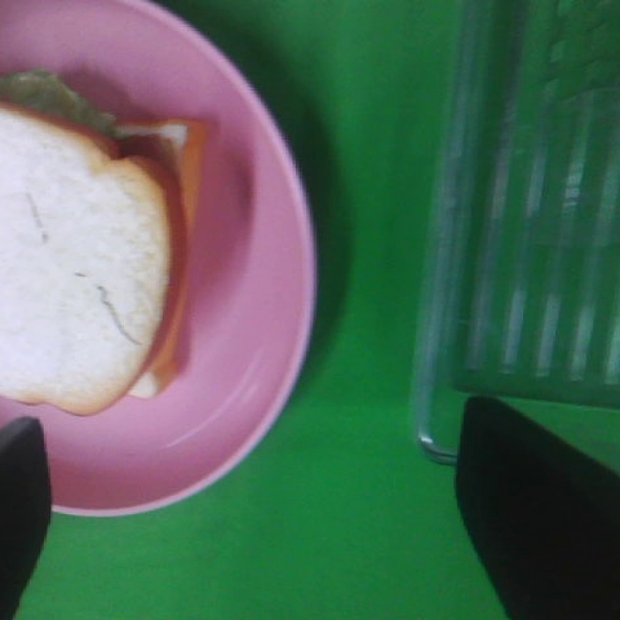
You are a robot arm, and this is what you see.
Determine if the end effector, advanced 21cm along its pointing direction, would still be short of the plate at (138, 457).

nope

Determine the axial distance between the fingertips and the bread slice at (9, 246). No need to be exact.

Approx. 4in.

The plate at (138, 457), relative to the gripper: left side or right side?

Left, I think.

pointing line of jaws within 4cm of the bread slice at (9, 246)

nope

